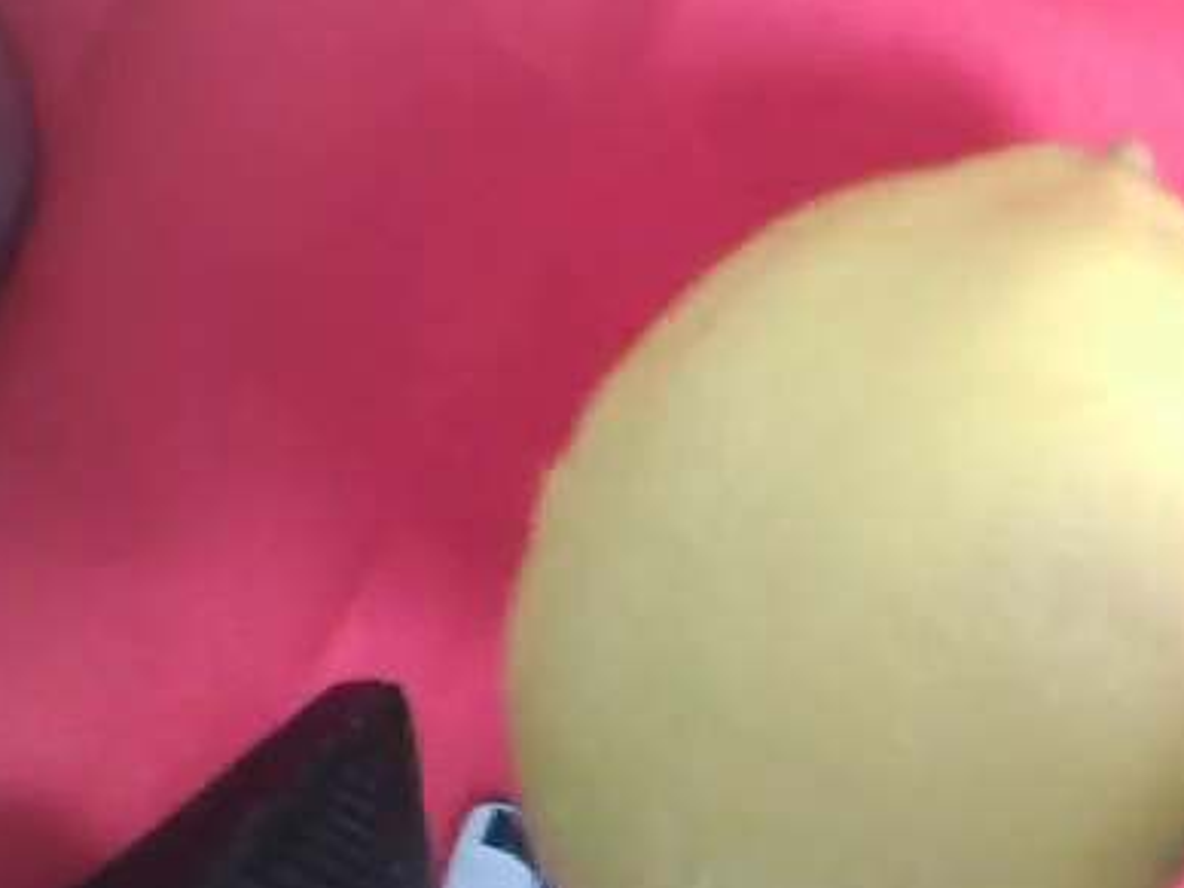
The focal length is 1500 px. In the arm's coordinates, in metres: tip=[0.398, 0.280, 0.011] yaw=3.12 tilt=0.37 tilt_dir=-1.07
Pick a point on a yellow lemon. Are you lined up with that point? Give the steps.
Yellow lemon: at (907, 608)
Spot straight below the gripper: (829, 784)
Offset right in the image ≈ 0.008 m
Offset up in the image ≈ 0.018 m
Image right, in the arm's axes = (cos(yaw), sin(yaw)) = (cos(3.12), sin(3.12)) = (-1.000, 0.022)
Image up, in the arm's axes = (-sin(yaw), cos(yaw)) = (-0.022, -1.000)
Move = offset right * image right + offset up * image up = 0.008 * (-1.000, 0.022) + 0.018 * (-0.022, -1.000) = (-0.008, -0.018) m
New position = tip + move = (0.398, 0.280) + (-0.008, -0.018) = (0.390, 0.262) m
Length of the move = sqrt((-0.008)^2 + (-0.018)^2) = 0.01970 m
Lined up (within 0.02 m)? 0.01970 < 0.02, so yes
